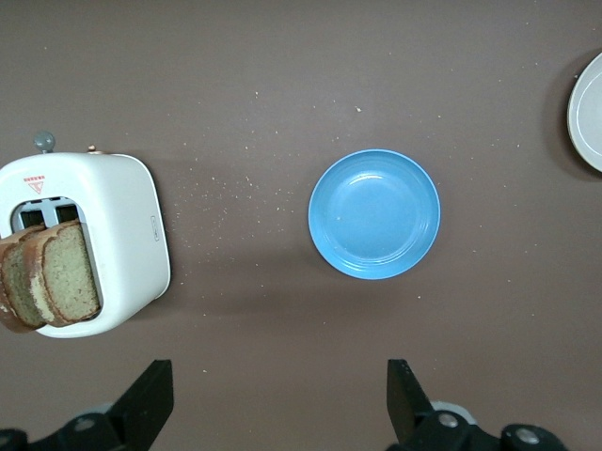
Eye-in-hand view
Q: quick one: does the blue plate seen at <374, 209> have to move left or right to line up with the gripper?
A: left
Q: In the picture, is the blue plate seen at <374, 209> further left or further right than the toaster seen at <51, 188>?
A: right
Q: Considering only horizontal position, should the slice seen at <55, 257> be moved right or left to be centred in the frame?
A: right
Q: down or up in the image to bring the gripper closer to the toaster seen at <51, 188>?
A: up
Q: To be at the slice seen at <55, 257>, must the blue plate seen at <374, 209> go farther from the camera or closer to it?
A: closer
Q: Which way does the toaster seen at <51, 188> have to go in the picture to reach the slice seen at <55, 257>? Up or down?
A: down
